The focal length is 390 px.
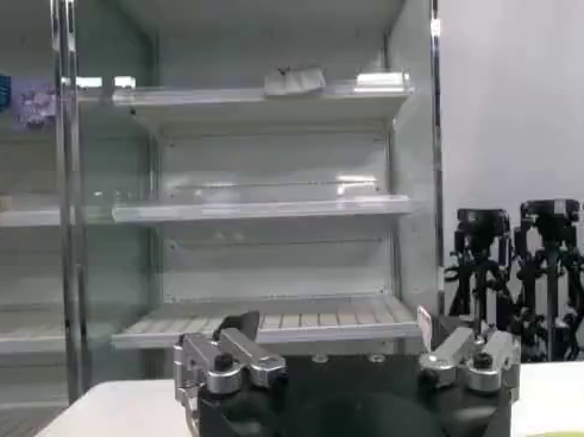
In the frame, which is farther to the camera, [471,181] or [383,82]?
[471,181]

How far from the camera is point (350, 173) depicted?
154.4 centimetres

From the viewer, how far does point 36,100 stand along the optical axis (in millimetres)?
1150

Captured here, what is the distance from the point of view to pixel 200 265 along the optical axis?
4.953 ft

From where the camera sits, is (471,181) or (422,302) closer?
(422,302)

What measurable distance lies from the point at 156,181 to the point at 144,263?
1.031 ft

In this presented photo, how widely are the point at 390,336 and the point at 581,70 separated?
1.55 metres

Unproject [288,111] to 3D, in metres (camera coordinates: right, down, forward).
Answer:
(-0.010, -0.353, 1.298)

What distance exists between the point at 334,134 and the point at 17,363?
147.8 centimetres

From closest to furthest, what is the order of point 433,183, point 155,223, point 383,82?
point 433,183 < point 383,82 < point 155,223

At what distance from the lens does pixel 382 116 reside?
1.43 meters

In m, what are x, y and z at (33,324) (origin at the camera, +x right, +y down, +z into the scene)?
(-0.806, 0.334, 1.270)

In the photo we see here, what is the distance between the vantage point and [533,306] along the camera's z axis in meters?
1.25

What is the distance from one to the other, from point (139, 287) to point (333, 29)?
47.83 inches

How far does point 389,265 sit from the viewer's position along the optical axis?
1490mm

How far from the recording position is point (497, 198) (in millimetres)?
1696

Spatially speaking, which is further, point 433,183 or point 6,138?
point 6,138

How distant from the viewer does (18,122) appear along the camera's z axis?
1179 mm

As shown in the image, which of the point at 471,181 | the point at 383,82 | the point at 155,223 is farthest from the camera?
the point at 471,181

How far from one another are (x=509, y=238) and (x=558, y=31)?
1197 millimetres

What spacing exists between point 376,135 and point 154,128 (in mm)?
846

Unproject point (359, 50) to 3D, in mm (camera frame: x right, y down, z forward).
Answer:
(270, -668, 1550)

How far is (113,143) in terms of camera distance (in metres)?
1.25
